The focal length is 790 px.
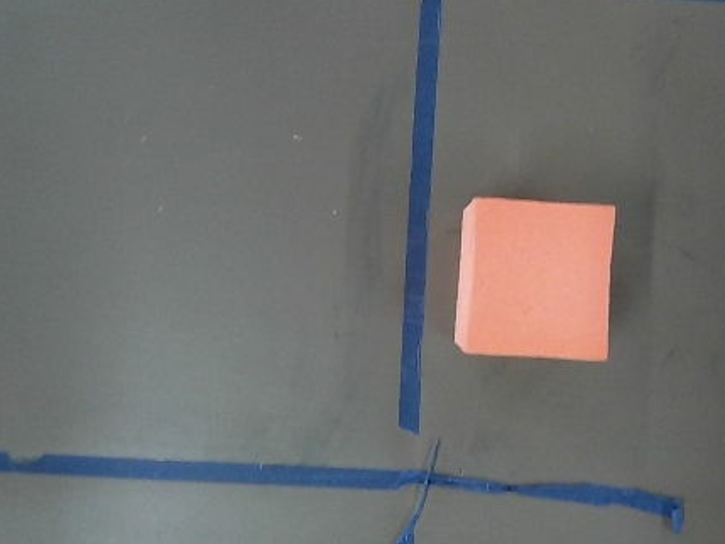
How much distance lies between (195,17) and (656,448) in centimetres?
30.0

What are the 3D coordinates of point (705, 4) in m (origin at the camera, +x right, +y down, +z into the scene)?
(0.162, -0.127, 0.366)

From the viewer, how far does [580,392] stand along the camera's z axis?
0.369m

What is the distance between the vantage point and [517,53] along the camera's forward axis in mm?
372

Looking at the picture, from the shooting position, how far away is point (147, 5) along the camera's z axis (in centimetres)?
38.3

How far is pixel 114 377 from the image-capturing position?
15.10 inches

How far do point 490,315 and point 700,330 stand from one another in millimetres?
122

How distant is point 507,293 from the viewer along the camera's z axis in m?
0.313

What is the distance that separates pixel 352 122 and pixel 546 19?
103 millimetres

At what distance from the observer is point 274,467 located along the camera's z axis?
0.378 metres

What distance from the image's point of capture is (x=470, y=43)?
37.3cm

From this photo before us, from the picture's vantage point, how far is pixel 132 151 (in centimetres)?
38.3

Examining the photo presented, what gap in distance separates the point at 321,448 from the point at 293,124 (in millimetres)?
155

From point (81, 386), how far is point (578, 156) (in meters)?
0.261

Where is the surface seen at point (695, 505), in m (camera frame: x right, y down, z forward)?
(0.162, 0.114, 0.365)

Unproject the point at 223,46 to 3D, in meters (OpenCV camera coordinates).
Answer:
(-0.064, -0.105, 0.381)

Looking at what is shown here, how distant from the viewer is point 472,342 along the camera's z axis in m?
0.315

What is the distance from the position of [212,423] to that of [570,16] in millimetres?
257
